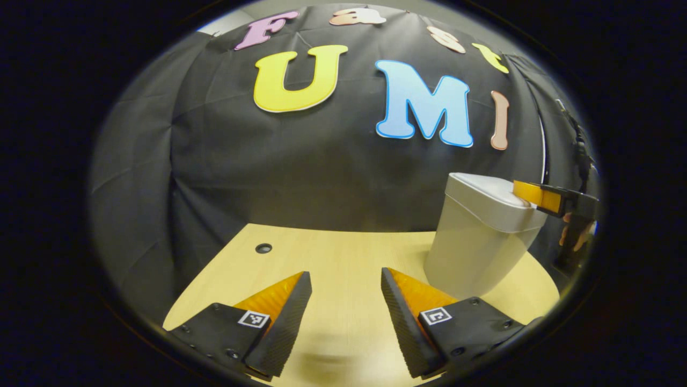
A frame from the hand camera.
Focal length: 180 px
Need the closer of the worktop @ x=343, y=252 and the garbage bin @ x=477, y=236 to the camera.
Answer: The garbage bin
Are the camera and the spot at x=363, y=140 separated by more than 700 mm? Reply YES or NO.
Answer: NO
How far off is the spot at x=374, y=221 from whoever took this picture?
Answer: About 595 mm
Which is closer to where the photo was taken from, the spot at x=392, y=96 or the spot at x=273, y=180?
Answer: The spot at x=392, y=96
